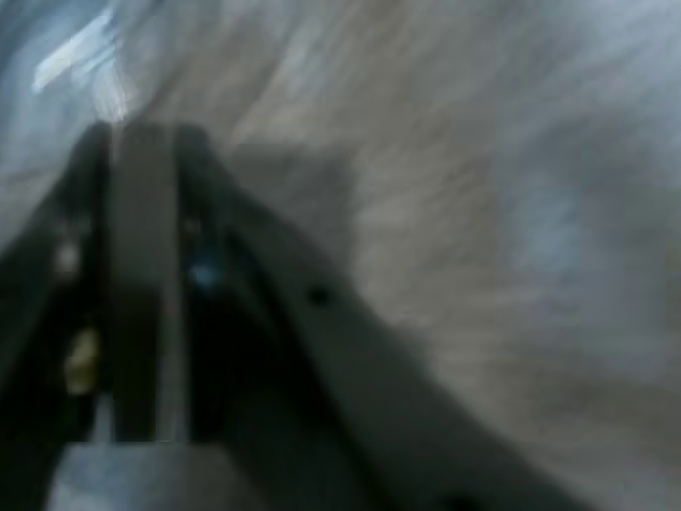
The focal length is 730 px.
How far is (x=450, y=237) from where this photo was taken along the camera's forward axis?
18.4 centimetres

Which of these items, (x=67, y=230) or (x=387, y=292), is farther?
(x=387, y=292)

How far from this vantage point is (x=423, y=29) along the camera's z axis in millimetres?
177

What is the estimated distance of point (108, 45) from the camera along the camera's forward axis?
0.561 feet

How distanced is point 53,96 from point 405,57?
8.6 cm

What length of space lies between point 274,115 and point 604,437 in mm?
104

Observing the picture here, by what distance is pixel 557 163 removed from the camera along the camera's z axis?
179 mm

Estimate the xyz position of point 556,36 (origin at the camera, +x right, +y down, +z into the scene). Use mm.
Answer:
(45, -48, 175)

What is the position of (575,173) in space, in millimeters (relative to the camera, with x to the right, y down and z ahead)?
(50, -18, 179)

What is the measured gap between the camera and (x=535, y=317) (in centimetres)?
18.4

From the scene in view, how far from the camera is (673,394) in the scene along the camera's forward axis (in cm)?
18.1

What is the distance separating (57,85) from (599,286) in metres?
0.135

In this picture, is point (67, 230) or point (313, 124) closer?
point (67, 230)

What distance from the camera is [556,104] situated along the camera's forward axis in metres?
0.177

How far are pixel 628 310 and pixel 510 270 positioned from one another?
0.025m

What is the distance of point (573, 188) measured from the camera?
0.590ft

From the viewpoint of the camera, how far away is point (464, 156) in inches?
7.11

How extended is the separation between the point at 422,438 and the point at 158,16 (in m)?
0.136

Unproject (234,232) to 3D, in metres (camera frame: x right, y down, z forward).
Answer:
(-0.014, -0.003, 0.092)

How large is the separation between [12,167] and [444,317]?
0.114 metres
